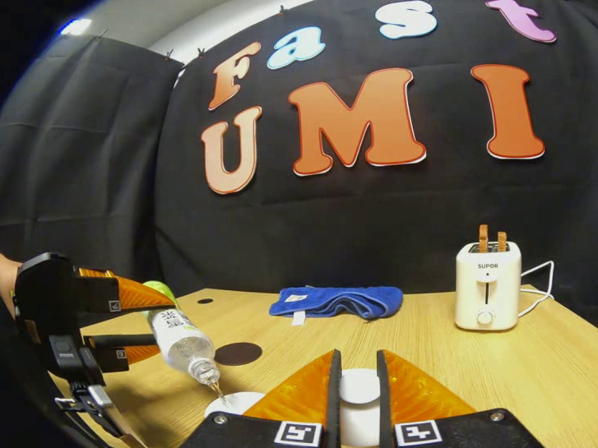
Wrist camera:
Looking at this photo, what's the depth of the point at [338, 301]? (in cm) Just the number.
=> 56
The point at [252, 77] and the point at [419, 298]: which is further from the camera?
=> point at [252, 77]
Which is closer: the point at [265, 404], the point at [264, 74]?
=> point at [265, 404]
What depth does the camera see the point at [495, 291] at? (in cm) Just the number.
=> 30
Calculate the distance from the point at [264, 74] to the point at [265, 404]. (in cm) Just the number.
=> 97
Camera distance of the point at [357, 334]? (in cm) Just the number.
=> 44
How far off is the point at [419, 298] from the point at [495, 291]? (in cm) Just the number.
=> 27
